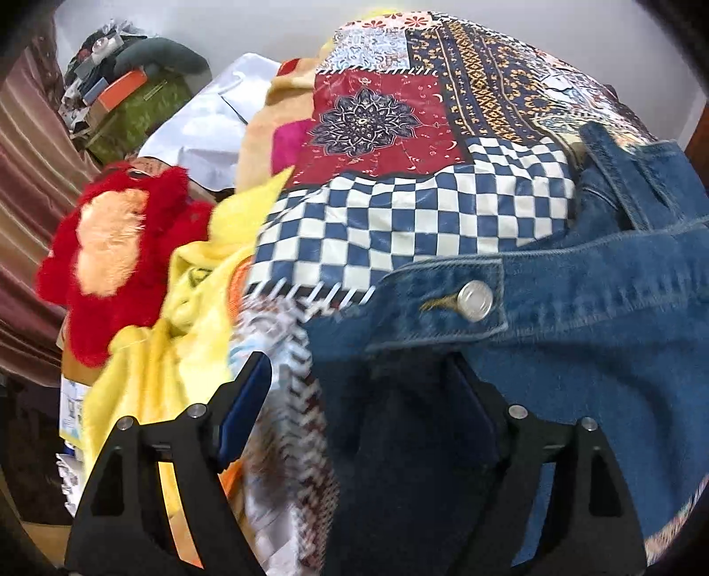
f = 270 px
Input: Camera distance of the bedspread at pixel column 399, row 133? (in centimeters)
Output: 22.7 centimeters
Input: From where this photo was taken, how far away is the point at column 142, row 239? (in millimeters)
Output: 249 millimeters
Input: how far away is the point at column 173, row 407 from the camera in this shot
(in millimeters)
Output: 136 millimeters
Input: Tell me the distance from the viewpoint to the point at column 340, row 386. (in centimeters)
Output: 13.2 centimeters
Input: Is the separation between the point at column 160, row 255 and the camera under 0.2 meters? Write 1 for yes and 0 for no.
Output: 0
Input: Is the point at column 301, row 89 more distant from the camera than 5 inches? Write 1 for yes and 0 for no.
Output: 1
